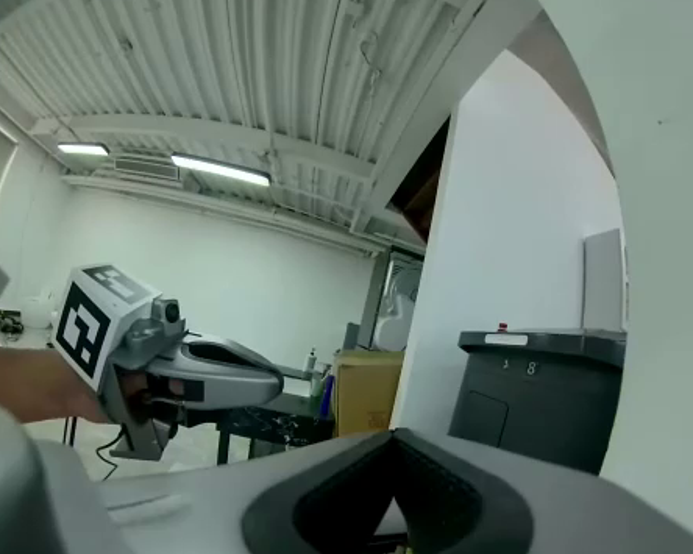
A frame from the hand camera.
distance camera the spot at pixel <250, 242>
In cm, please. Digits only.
349.9
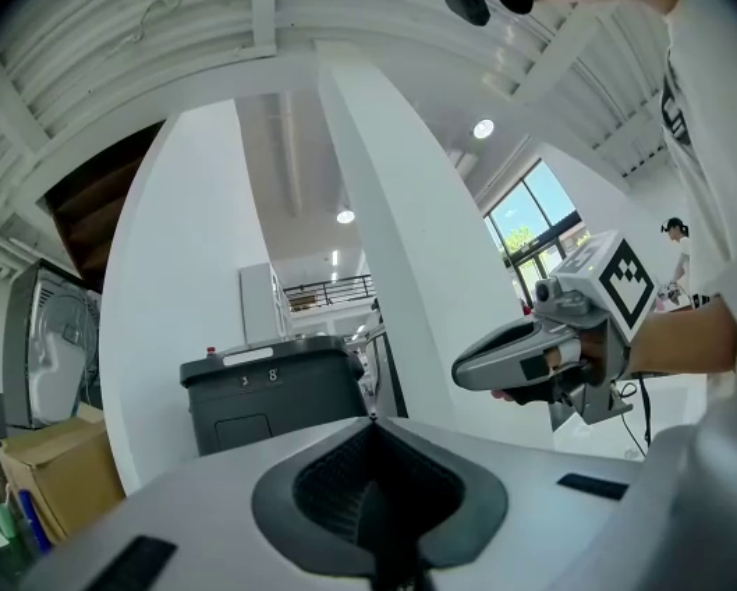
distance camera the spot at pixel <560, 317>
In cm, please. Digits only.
14.8
